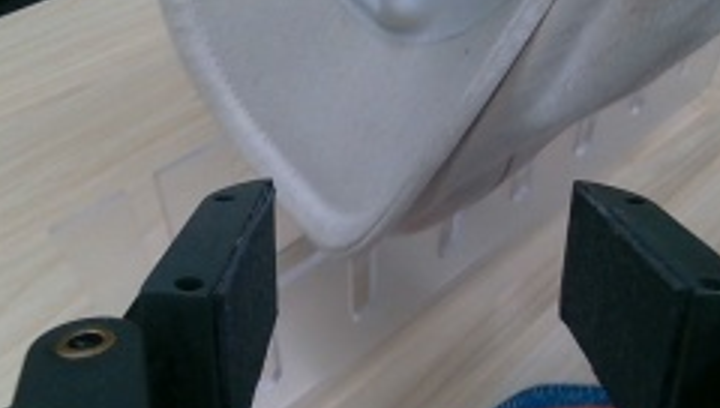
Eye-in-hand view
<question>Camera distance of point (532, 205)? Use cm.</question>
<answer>Point (532, 205) is at a depth of 26.6 centimetres.</answer>
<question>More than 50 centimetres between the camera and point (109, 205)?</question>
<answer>Nope</answer>
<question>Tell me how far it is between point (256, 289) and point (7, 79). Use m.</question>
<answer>The segment joining point (256, 289) and point (7, 79) has a length of 0.349 metres.</answer>
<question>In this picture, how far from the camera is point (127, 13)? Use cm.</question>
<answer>In this image, the depth of point (127, 13) is roughly 42.2 centimetres.</answer>
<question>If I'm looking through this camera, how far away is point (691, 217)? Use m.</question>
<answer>The z-distance from the camera to point (691, 217) is 0.274 metres.</answer>
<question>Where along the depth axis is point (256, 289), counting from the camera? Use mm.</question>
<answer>The range from the camera to point (256, 289) is 94 millimetres.</answer>
